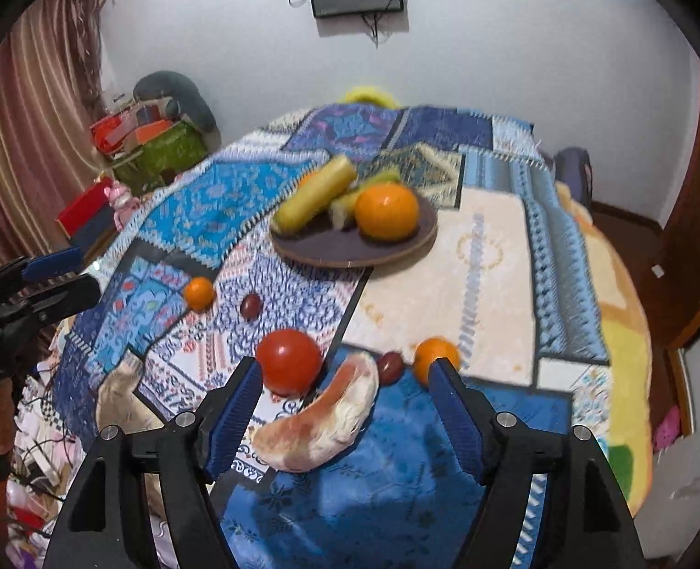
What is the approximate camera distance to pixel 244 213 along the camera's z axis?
0.394 metres

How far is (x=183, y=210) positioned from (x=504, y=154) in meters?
0.566

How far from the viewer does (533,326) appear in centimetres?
21.9

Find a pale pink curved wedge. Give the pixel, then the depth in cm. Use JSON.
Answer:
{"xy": [322, 427], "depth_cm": 15.5}

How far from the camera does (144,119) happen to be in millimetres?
1027

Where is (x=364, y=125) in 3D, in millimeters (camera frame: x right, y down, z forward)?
(34, -353, 561)

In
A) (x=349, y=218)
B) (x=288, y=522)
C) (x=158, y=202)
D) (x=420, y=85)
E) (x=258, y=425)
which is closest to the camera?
(x=288, y=522)

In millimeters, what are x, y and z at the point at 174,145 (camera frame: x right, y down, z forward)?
(-957, -773, 1210)

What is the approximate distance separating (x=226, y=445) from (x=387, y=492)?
13.6 centimetres

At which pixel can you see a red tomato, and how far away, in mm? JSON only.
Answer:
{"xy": [288, 361], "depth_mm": 186}

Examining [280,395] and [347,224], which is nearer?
[280,395]

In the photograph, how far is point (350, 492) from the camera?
148 mm

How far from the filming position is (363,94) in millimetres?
1143

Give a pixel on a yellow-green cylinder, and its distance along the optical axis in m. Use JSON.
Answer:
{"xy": [316, 198], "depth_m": 0.301}

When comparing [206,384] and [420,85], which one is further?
[420,85]

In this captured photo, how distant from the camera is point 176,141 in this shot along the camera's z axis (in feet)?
3.971

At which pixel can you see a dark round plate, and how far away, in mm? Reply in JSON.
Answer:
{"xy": [305, 252], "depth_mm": 298}

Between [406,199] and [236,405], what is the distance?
252 mm

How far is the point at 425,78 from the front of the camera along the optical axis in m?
1.036

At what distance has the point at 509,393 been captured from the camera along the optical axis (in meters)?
0.185

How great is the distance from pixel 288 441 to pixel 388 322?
13.1 cm
